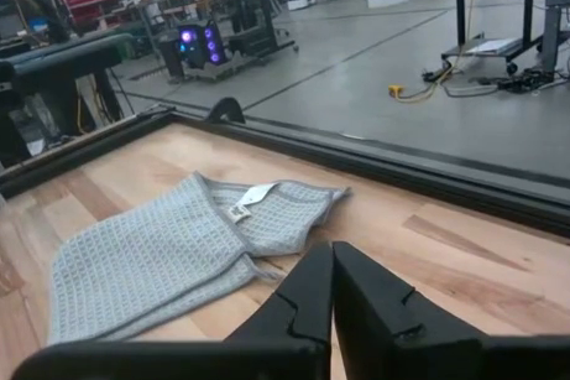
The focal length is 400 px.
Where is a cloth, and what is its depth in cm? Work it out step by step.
Position in the image: (161, 259)
Endpoints: (51, 313), (308, 184)
Apparent span = √((308 − 51)² + (313 − 184)²) = 288 px
Real span ≈ 26.4 cm
Depth = focal length × real span ÷ apparent span = 400 × 26.4 ÷ 288 = 36.7 cm
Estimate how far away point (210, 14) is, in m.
4.896
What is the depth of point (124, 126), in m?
0.779
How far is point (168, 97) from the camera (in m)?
4.730
